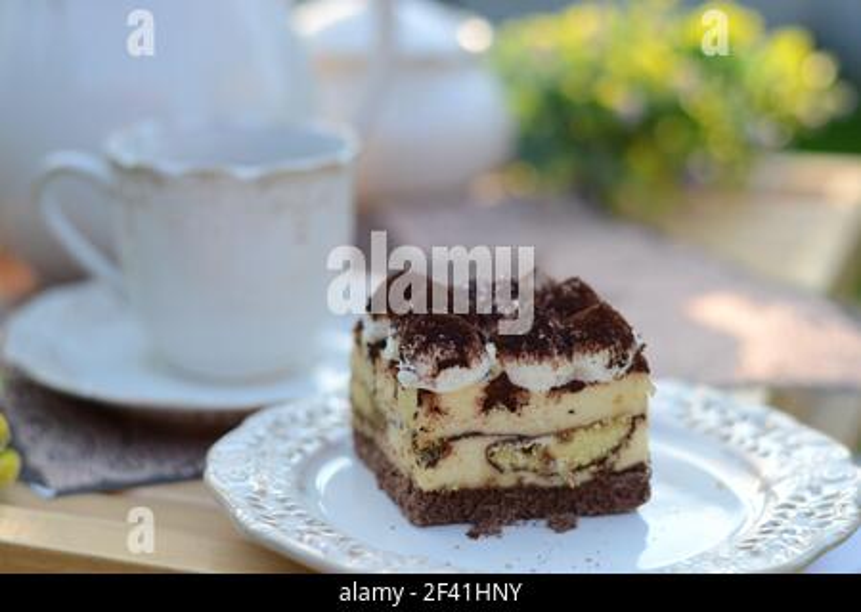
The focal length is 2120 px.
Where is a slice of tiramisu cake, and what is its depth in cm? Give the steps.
Pixel: (504, 410)
Edges: (354, 406), (645, 414)
Apparent span = √((645 − 354)² + (414 − 406)²) = 291 px
Actual span ≈ 8.4 cm
Distance from the camera = focal length × actual span / apparent span = 2120 × 8.4 / 291 = 61.2 cm
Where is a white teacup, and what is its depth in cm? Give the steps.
Pixel: (217, 238)
Edges: (48, 165), (328, 280)
Apparent span = √((328 − 48)² + (280 − 165)²) = 303 px
Actual span ≈ 10.0 cm
Distance from the camera = focal length × actual span / apparent span = 2120 × 10.0 / 303 = 70.0 cm
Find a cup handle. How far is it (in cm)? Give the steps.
Pixel: (62, 222)
Edges: (58, 152), (117, 291)
Apparent span = √((117 − 58)² + (291 − 152)²) = 151 px
Actual span ≈ 5.3 cm
Distance from the camera = focal length × actual span / apparent span = 2120 × 5.3 / 151 = 74.4 cm
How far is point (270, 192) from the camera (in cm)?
68.8
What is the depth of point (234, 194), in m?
0.684
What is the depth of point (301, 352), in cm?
71.8
